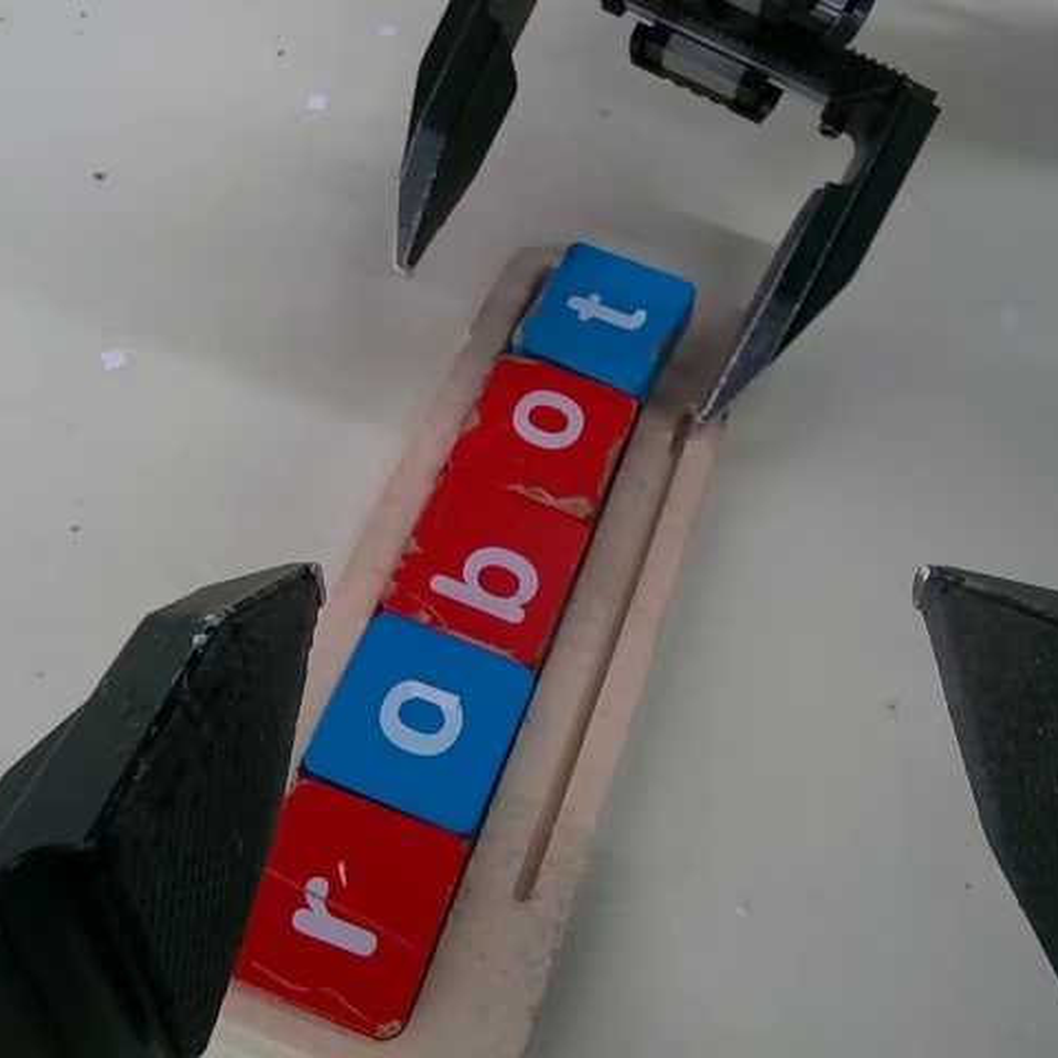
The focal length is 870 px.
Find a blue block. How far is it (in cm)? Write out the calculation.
Location: (422, 717)
Edge pixels: (339, 688), (505, 755)
Apparent size = √((505 - 339)² + (755 - 688)²) = 179 px
Real size ≈ 3.1 cm
Depth = focal length × real size / apparent size = 870 × 3.1 / 179 = 15.1 cm
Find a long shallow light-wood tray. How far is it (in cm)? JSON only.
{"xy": [486, 981], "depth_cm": 13.8}
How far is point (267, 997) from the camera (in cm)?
13.2
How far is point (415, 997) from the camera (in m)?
0.13
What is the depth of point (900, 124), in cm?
16.8
